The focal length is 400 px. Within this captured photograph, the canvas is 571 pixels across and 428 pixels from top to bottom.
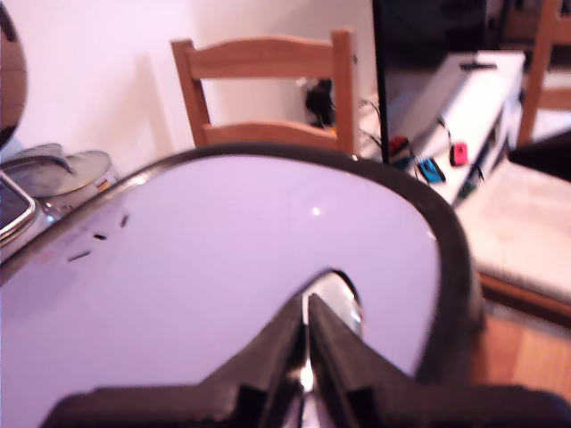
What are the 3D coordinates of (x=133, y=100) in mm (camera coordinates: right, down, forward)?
(-279, -202, 729)

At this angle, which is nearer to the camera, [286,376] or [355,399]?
[355,399]

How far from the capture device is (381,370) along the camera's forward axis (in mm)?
84

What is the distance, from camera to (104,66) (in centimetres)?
67.6

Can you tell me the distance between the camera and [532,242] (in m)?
0.810

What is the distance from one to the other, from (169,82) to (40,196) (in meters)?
0.406

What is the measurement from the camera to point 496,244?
82.0 cm

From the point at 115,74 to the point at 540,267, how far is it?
844 mm

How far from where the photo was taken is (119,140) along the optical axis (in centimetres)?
72.4

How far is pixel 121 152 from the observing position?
732 millimetres

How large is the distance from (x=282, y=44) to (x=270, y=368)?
0.606m

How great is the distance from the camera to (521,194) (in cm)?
91.1

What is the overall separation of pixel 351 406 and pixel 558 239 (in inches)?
35.40

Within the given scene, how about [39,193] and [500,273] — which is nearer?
[39,193]

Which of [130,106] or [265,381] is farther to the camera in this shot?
[130,106]

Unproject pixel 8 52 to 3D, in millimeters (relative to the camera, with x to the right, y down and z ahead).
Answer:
(-264, -151, 379)

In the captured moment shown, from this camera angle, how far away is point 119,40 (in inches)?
27.03

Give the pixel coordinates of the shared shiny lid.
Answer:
(335, 292)
